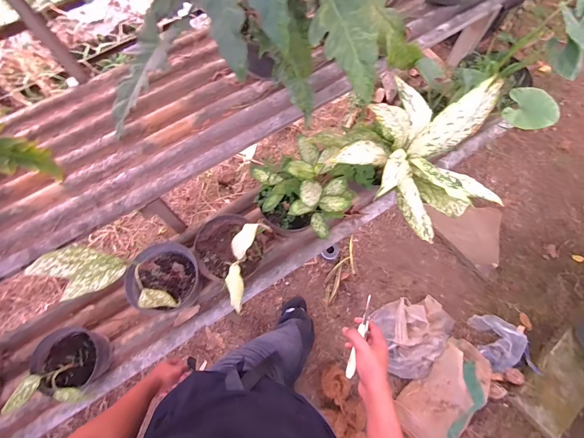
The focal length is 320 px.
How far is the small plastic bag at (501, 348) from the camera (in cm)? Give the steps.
Edges: (467, 320), (540, 374)
True span ≈ 41.0 cm
Apparent span = √((540 - 467)² + (374 - 320)²) = 91 px
Distance = focal length × true span / apparent span = 320 × 41.0 / 91 = 144.2 cm
